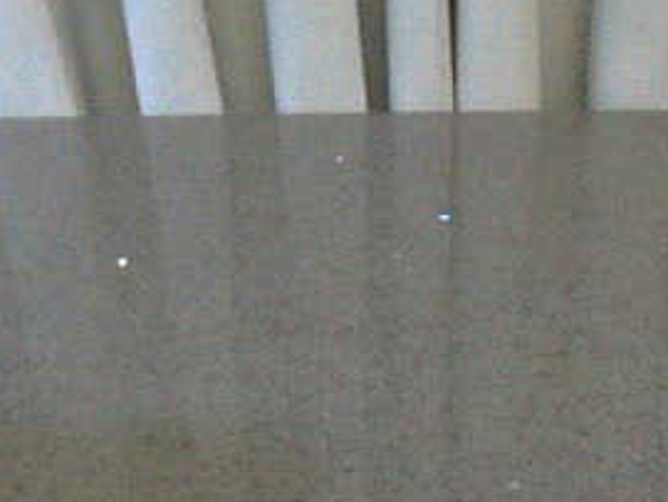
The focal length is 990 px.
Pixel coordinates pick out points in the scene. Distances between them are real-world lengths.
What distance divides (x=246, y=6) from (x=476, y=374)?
396 millimetres

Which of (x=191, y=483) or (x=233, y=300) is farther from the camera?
(x=233, y=300)

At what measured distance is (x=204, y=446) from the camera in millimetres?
373

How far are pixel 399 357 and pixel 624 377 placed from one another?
0.096 meters

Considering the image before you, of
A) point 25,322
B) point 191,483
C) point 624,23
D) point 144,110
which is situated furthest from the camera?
point 144,110

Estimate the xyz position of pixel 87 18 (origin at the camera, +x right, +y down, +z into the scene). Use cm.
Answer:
(-17.3, -16.4, 73.0)

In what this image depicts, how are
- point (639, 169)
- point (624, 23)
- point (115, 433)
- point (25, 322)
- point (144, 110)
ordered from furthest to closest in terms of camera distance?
point (144, 110), point (624, 23), point (639, 169), point (25, 322), point (115, 433)

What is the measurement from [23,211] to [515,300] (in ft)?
0.978

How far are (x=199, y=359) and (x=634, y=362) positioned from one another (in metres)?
0.187

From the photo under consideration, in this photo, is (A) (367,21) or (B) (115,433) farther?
(A) (367,21)

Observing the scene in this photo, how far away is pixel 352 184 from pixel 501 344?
20.2 centimetres

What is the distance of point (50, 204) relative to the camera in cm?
59.5

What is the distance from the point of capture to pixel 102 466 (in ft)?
1.200

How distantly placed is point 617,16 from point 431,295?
1.042 feet

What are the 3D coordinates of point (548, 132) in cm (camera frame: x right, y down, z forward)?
(14.6, -8.0, 66.6)

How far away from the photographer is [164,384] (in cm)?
41.4

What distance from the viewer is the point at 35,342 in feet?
1.484

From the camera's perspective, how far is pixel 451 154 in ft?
2.103

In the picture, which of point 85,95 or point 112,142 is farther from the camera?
point 85,95

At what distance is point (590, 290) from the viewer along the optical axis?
468mm

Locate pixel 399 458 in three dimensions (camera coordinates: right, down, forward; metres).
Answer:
(0.024, 0.077, 0.359)

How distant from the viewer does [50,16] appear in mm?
712

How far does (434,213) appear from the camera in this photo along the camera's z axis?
55.9cm
